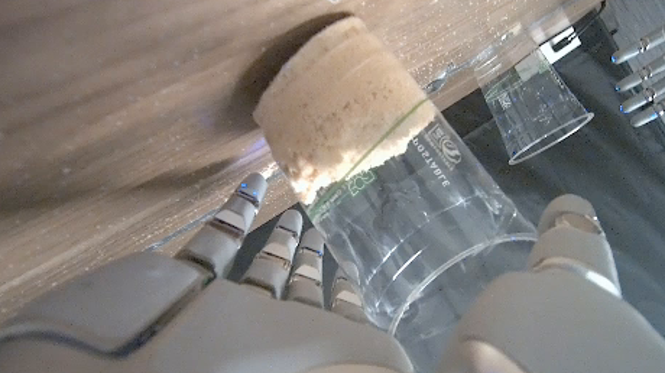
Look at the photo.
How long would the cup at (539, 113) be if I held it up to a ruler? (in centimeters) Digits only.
12.8
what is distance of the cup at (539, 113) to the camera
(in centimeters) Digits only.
36.1
